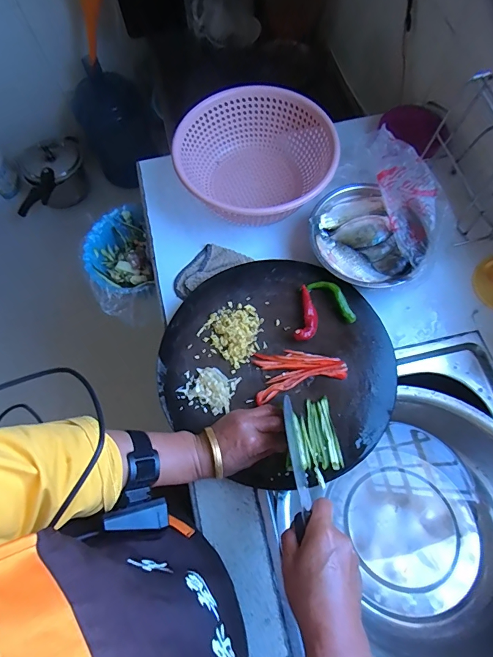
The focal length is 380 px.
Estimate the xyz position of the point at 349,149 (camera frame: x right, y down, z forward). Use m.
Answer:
(0.182, -0.315, 0.671)

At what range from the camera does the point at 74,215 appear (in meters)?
1.623

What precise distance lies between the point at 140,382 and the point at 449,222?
1703 millimetres

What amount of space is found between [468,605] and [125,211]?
2.728 ft

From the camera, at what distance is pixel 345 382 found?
53.7 centimetres

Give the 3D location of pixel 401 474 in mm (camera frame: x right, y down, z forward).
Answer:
(250, 235, 614)

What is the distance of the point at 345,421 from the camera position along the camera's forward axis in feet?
1.708

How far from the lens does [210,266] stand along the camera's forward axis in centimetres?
63.4

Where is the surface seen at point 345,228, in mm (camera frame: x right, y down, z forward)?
(162, -163, 622)

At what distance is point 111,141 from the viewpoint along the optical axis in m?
1.420

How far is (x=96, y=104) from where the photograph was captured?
1.419 meters

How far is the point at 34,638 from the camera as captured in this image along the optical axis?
18.4cm

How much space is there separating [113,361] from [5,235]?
2.420 feet

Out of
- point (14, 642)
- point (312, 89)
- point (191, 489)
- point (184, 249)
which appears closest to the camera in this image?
point (14, 642)

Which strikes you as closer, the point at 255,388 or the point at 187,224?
the point at 255,388

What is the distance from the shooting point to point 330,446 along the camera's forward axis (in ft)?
1.644

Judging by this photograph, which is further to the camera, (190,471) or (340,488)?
(340,488)

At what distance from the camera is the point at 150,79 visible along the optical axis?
125.4 centimetres

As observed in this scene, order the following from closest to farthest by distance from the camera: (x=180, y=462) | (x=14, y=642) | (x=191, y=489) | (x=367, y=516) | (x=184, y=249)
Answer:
(x=14, y=642) → (x=180, y=462) → (x=191, y=489) → (x=367, y=516) → (x=184, y=249)

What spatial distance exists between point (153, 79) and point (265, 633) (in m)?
1.459

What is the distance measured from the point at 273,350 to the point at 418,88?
64.3 centimetres

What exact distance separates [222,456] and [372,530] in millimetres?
300

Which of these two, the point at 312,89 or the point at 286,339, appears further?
the point at 312,89
